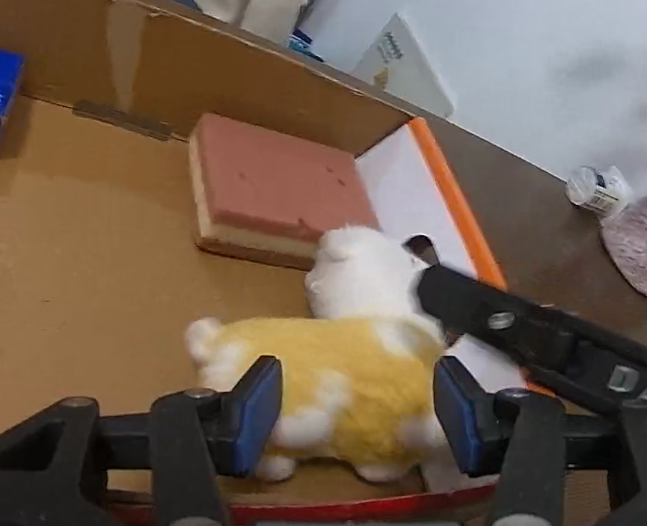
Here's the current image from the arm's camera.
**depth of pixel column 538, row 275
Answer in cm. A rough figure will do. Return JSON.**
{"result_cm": 45}

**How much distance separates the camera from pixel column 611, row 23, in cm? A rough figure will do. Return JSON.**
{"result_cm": 76}

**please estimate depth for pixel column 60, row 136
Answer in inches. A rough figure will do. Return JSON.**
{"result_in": 10}

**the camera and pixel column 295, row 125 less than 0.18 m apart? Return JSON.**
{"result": false}

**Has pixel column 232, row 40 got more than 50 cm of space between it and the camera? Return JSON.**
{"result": false}

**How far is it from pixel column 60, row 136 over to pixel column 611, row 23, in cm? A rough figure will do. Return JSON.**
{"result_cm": 84}

